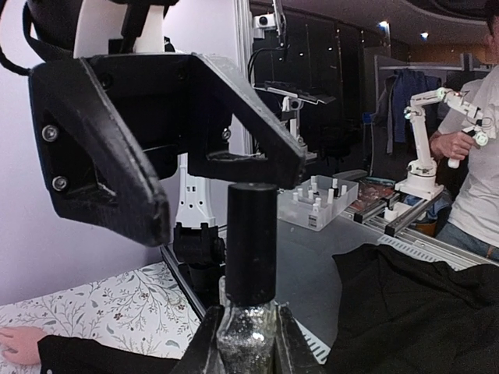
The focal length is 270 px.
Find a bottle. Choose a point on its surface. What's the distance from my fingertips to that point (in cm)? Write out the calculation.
Where the fingertips would meet: at (247, 317), depth ≈ 9.4 cm
Bottle: at (248, 325), depth ≈ 6.8 cm
Ahead = object depth - fingertip depth = 6.8 - 9.4 = -2.6 cm
Right of the fingertips ≈ 0.0 cm
Down from the fingertips ≈ -1.2 cm
Total distance = √(ahead² + right² + down²) = √((-2.6)² + 0.0² + (-1.2)²) = 2.9 cm
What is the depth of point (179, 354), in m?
0.353
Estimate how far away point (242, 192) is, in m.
0.070
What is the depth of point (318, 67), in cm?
364.5
